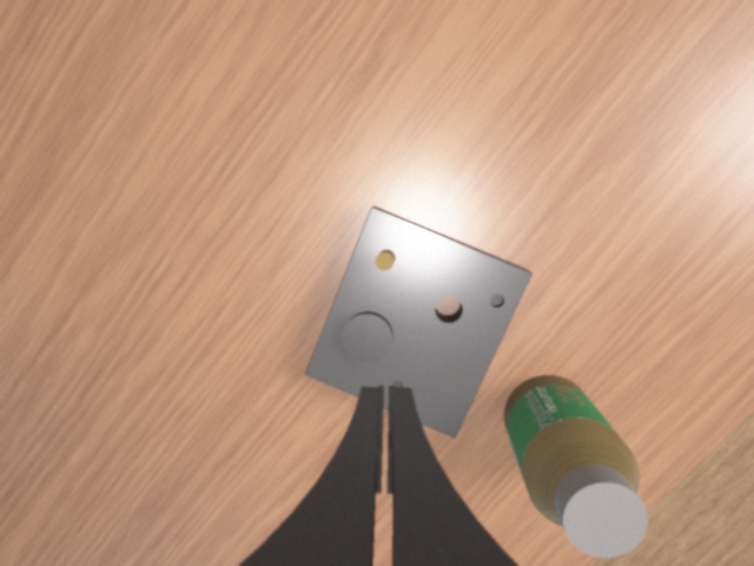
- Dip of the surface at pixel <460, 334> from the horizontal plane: 0°
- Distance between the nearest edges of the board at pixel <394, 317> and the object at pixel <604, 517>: 0.021 m
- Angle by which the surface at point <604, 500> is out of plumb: 90°
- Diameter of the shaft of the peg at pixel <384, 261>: 0.009 m
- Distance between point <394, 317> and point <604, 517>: 0.125 m
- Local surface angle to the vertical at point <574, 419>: 0°
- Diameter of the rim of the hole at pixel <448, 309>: 0.014 m
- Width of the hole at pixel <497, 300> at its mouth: 0.007 m
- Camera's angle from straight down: 10°
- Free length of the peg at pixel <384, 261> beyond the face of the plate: 0.016 m
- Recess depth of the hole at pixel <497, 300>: 0.006 m
